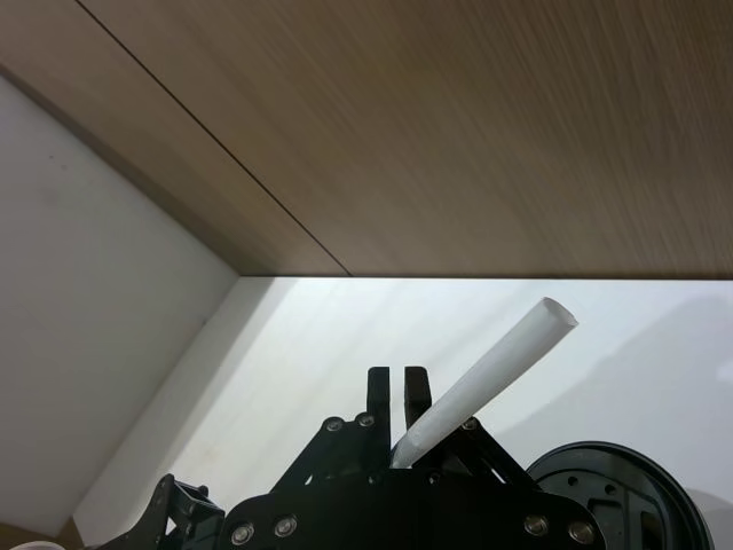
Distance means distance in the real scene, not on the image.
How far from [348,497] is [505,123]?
288 mm

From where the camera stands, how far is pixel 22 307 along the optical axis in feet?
2.334

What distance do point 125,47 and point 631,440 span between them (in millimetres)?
590

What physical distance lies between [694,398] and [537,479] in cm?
16.0

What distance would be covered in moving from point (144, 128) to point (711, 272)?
65.8 cm

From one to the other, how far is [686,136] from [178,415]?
763 mm

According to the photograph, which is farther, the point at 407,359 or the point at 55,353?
the point at 55,353

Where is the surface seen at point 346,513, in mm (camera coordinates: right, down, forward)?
(-5, 59, 111)

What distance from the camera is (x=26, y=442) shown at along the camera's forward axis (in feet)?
2.383

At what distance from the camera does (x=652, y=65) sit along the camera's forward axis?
0.247 metres

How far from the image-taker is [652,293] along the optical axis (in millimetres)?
375

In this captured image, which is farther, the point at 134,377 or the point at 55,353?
the point at 134,377

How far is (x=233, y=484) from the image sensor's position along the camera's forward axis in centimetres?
55.2

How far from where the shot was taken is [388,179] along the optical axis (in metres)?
0.444

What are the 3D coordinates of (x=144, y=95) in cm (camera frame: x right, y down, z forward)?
(-26.7, -21.4, 53.3)

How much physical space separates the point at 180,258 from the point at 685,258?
80.2cm

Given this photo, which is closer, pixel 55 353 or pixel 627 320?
pixel 627 320

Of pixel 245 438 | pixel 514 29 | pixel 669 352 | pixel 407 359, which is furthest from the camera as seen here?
pixel 245 438

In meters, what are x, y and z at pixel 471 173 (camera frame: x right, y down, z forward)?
(0.088, -0.087, 0.384)

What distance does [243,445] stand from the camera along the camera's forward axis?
58.7 centimetres

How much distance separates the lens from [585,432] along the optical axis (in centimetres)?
33.9

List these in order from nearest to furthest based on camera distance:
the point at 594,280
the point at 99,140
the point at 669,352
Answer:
the point at 669,352
the point at 594,280
the point at 99,140

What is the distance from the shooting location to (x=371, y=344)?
55.8 cm
